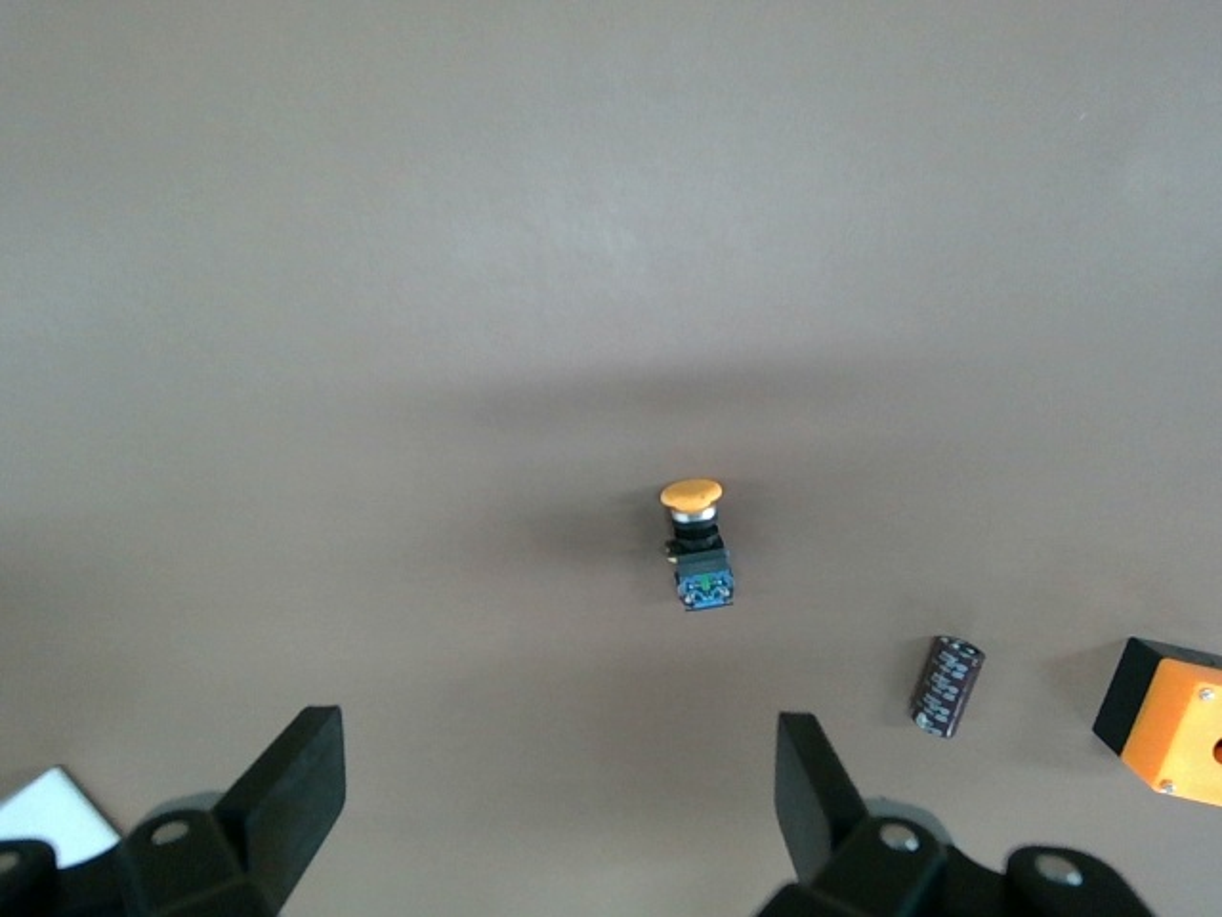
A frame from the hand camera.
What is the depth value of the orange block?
0.455 m
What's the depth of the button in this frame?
0.469 m
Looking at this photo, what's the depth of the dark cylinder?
0.487 m
